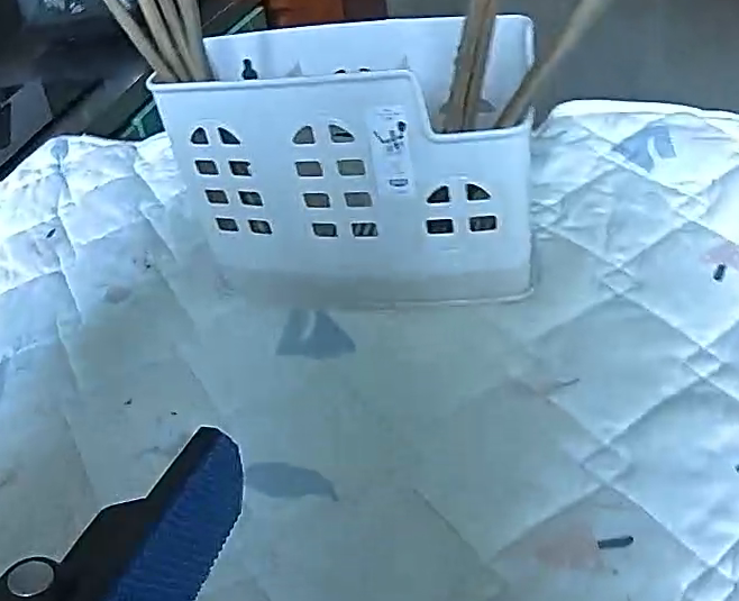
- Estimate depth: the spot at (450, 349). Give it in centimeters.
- about 36 centimeters
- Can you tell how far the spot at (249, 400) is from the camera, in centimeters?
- about 36 centimeters
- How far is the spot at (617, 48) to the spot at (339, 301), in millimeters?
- about 2464 millimeters
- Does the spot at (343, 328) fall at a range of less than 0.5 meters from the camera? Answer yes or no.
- yes
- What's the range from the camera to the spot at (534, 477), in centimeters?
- about 29 centimeters
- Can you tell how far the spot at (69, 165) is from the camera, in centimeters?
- about 60 centimeters
